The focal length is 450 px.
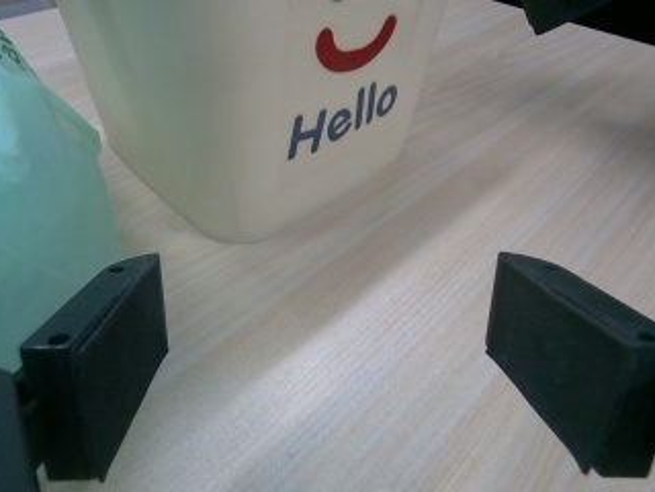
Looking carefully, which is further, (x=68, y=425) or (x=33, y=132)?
(x=33, y=132)

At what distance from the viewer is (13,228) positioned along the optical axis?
4.21 inches

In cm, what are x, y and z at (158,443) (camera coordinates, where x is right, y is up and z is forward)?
(-5.6, -6.6, 14.3)

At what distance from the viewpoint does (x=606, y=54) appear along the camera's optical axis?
1.327ft

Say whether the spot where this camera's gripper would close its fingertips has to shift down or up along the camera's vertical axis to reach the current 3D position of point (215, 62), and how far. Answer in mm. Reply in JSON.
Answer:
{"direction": "up", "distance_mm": 68}

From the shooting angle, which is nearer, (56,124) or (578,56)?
(56,124)

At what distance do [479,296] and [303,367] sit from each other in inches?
3.37

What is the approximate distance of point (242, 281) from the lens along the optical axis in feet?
0.637

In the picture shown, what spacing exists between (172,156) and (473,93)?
0.780ft

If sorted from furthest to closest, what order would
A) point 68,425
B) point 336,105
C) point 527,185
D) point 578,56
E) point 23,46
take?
point 578,56, point 23,46, point 527,185, point 336,105, point 68,425

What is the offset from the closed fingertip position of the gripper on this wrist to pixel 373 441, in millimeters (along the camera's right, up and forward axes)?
(15, -59, 38)

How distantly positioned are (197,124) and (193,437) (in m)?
0.113

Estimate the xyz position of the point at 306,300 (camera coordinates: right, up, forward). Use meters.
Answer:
(-0.010, -0.023, 0.190)

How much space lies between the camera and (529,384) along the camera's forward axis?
0.088 m

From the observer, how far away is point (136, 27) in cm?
15.9

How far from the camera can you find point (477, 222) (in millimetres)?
235

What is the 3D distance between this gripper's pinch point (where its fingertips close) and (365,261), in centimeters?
9.7

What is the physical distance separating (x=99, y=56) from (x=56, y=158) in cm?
9.8

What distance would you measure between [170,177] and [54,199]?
3.42 inches

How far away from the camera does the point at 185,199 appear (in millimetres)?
206

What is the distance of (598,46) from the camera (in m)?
0.416

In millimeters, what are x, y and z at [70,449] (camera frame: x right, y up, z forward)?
(-38, -31, 63)

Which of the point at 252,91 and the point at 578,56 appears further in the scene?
the point at 578,56

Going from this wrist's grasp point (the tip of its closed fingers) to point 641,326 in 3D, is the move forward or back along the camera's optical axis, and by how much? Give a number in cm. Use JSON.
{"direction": "back", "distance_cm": 4.5}

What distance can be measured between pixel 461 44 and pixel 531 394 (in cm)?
38.3

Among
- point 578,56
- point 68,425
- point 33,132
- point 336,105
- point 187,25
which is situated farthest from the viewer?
point 578,56

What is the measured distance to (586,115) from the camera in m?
0.323
